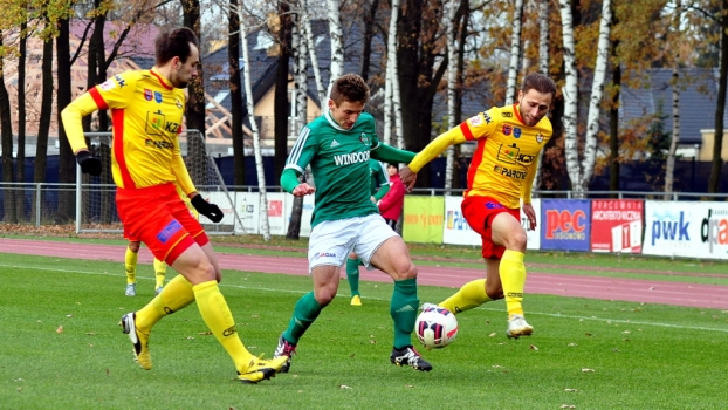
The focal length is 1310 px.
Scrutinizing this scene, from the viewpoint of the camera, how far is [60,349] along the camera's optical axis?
9.65 m

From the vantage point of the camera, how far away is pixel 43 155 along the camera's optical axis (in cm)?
4475

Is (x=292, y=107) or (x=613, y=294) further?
(x=292, y=107)

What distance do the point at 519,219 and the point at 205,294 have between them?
11.5 feet

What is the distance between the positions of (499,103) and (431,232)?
572 inches

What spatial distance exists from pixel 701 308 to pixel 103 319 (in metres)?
8.29

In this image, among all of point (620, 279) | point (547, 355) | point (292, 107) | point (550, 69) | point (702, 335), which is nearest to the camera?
point (547, 355)

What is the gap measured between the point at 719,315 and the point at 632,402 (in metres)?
8.50

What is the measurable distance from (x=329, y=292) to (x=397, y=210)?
31.0 feet

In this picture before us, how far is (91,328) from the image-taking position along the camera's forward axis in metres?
11.5

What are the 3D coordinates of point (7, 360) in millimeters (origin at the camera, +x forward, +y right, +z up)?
(8820, -2393, -1041)

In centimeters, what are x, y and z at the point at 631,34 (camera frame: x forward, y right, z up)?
(3569, 727, 463)

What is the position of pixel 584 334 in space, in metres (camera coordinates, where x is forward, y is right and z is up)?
(12.72, 2.14, -1.25)

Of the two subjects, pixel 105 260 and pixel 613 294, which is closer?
pixel 613 294

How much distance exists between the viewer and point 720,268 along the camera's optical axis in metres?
26.2

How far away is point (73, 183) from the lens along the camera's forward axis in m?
41.2

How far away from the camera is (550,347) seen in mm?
11398

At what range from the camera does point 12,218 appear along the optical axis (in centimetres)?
4041

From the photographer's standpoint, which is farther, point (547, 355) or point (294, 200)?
point (294, 200)

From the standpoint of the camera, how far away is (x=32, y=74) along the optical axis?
63.9 meters

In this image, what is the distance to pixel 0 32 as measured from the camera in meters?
40.6

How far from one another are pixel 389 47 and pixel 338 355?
25159mm

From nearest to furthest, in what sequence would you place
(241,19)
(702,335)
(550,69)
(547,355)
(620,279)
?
1. (547,355)
2. (702,335)
3. (620,279)
4. (241,19)
5. (550,69)
